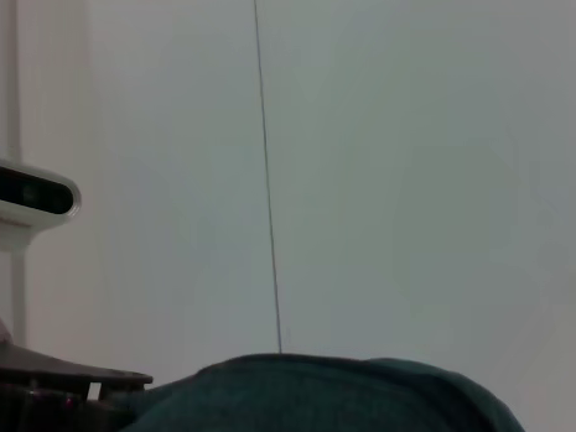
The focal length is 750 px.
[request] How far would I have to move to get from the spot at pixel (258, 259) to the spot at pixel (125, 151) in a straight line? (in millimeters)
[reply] 312 mm
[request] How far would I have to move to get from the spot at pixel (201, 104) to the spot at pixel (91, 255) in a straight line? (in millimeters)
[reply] 334 mm
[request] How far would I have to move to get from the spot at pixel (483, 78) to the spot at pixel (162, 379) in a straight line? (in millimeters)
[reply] 536 mm
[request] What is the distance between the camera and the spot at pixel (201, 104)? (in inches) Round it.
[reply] 32 in
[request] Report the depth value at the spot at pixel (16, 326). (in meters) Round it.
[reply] 1.25 m
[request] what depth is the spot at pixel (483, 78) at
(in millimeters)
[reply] 507 mm
